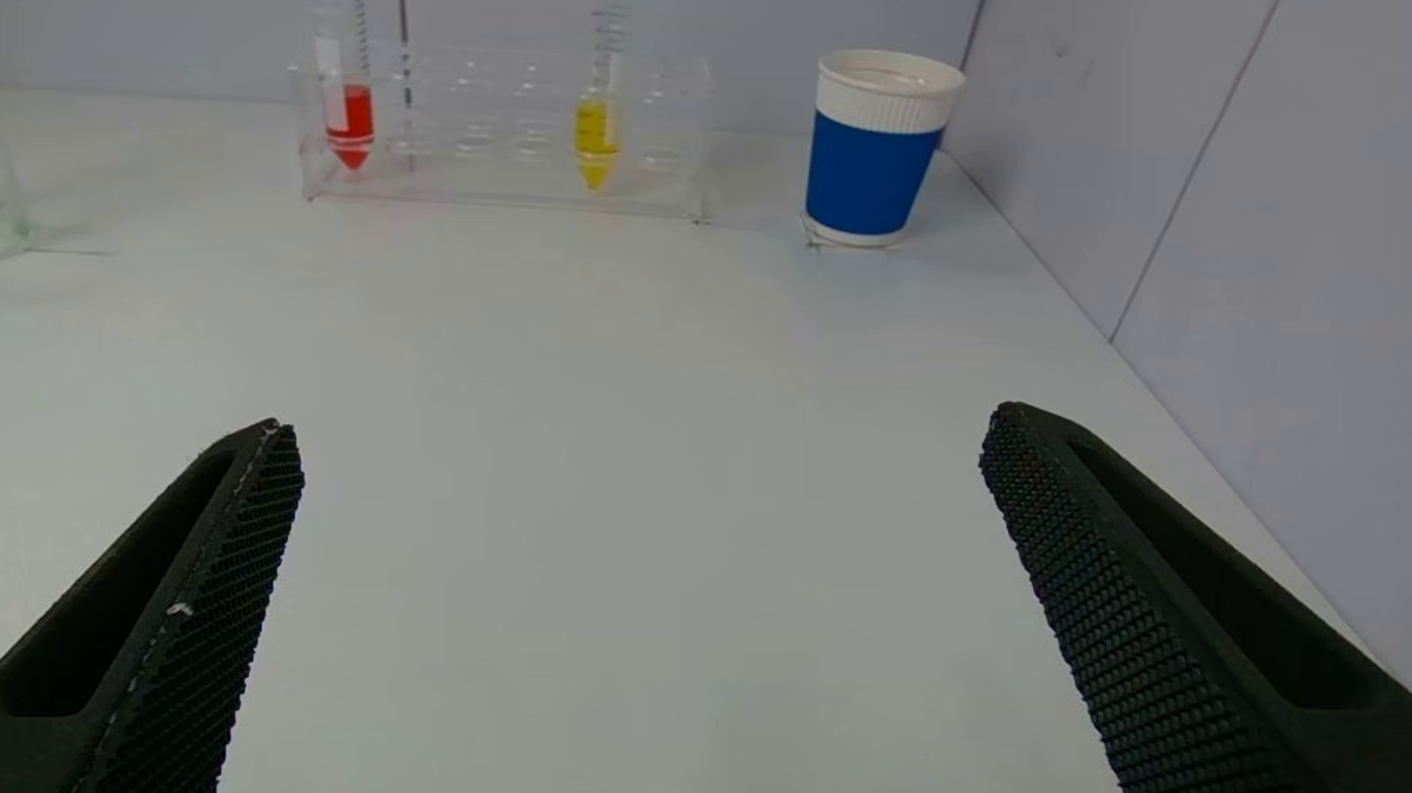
the blue-sleeved paper cup end-to-end length = 10.8 cm.
the blue-sleeved paper cup - width = 6.2 cm.
